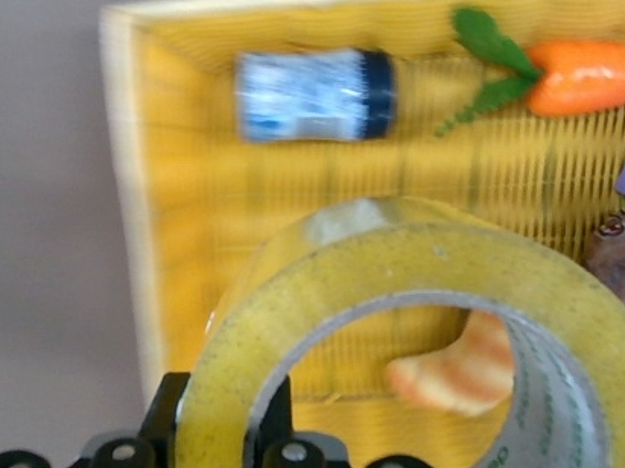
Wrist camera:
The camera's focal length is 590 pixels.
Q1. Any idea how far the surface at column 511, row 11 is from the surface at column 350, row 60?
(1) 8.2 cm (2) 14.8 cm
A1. 1

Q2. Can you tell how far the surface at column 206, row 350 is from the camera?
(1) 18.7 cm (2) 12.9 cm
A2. 2

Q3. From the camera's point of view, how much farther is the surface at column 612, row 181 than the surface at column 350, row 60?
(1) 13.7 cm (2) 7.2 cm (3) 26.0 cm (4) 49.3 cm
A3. 2

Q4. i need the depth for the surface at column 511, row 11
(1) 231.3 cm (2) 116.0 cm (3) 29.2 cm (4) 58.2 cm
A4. 3

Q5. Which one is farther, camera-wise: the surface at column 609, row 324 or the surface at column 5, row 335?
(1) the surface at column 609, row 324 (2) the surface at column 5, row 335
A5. 2

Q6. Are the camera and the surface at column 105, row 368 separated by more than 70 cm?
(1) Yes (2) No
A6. 2

